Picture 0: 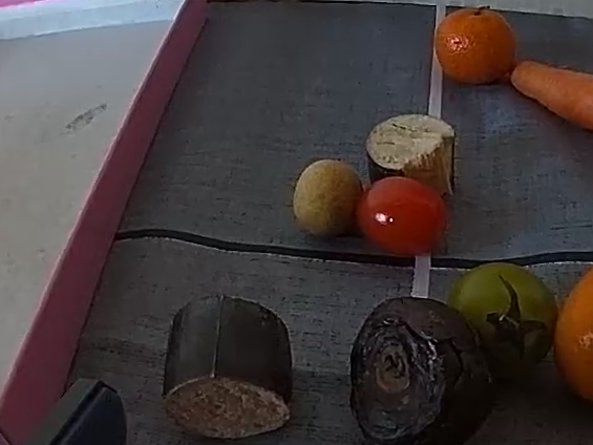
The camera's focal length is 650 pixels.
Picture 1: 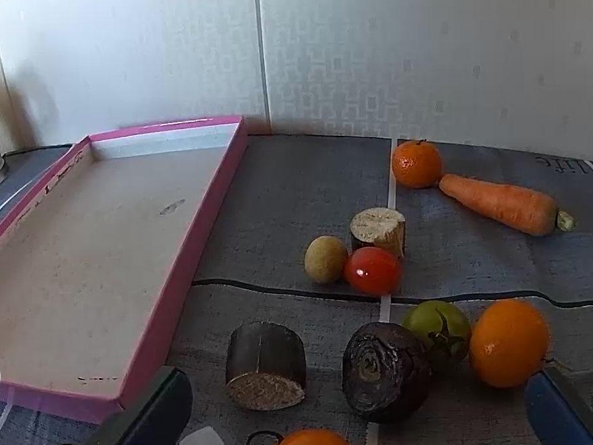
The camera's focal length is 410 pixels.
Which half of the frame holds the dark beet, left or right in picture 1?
right
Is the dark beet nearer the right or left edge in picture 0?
right
